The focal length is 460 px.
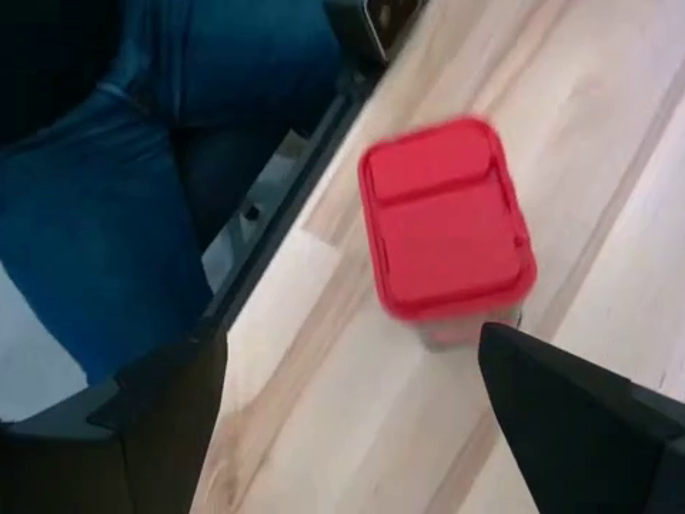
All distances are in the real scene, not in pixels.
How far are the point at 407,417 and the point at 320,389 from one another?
44 millimetres

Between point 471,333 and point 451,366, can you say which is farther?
point 451,366

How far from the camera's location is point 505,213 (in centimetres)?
14.2

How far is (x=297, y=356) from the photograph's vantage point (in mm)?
233

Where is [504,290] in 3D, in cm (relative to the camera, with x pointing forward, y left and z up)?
(13.7, -4.7, -1.0)

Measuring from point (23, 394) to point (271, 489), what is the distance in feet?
4.007

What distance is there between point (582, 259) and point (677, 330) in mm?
43

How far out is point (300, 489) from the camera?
214 millimetres

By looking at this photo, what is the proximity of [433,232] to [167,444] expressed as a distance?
0.101m

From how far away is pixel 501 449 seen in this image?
0.639 feet

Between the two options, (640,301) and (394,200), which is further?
(640,301)

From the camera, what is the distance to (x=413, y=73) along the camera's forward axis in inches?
10.37

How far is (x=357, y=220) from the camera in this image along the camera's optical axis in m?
0.246

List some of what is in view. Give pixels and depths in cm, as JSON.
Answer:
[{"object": "red tin", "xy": [447, 230], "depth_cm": 14.5}]

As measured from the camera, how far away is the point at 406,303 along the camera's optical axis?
142 millimetres

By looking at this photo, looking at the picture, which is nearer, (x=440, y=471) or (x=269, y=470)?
(x=440, y=471)

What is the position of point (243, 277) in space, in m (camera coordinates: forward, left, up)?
(0.256, 0.056, -0.012)

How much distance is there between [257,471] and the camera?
22.2cm
